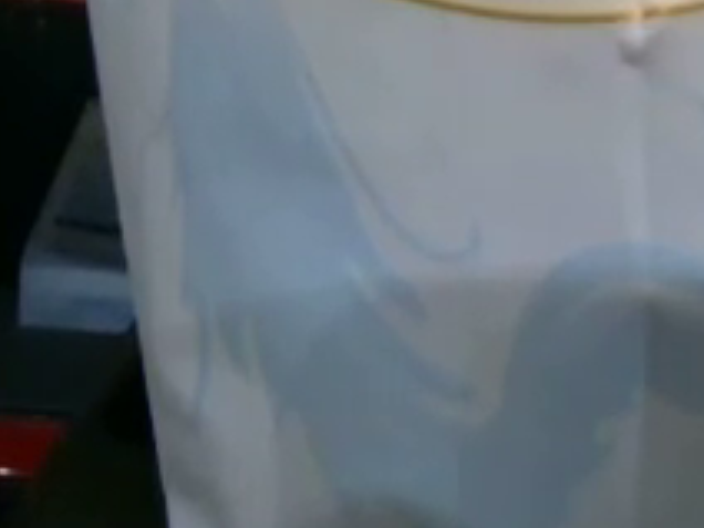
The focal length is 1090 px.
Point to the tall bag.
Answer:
[609, 230]

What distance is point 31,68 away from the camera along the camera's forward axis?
842 millimetres

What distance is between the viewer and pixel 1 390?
0.745 m

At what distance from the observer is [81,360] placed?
2.487 feet

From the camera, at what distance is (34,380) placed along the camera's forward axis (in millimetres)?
750
